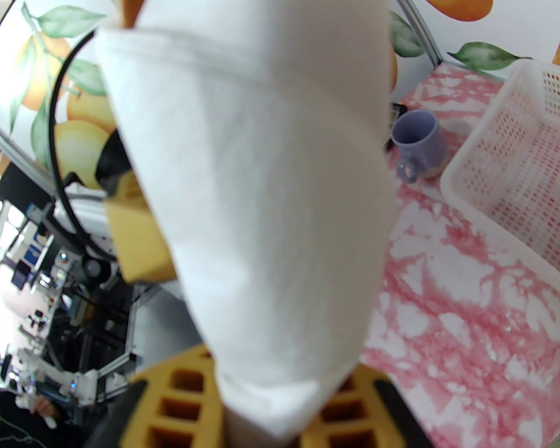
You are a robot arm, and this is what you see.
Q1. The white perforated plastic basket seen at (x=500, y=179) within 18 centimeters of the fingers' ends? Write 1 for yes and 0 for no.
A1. 0

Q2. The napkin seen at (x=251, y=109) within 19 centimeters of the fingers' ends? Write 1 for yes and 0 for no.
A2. 1

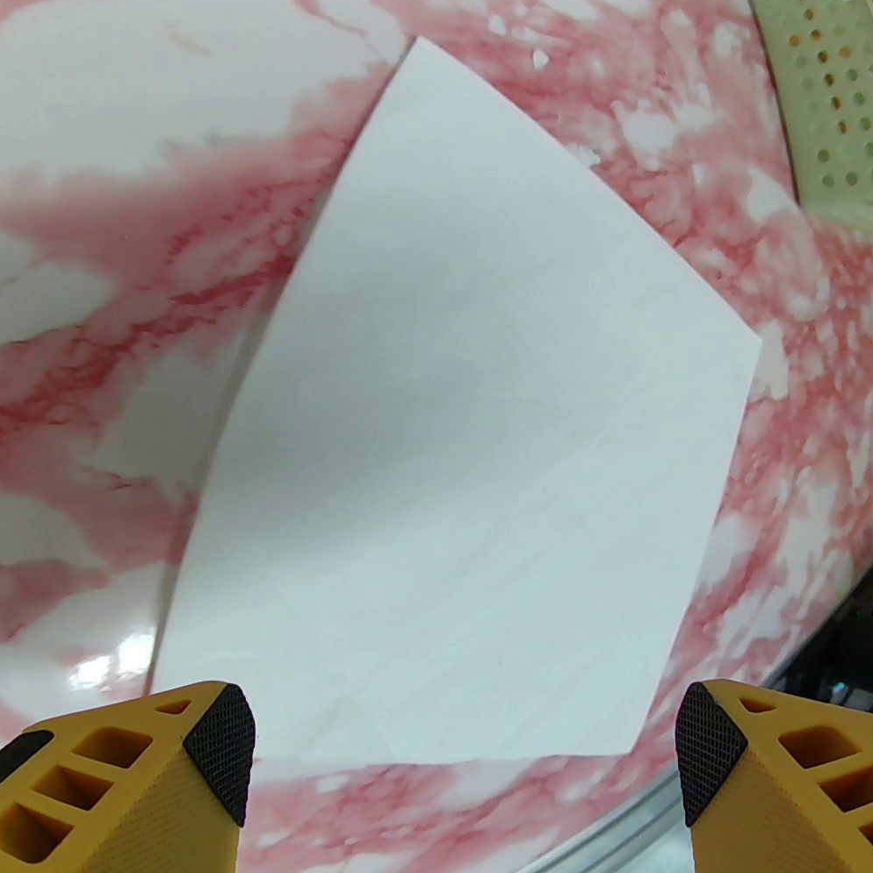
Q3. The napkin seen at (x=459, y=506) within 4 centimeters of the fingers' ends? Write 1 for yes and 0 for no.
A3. 0

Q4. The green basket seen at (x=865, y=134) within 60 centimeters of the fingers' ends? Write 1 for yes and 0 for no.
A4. 1

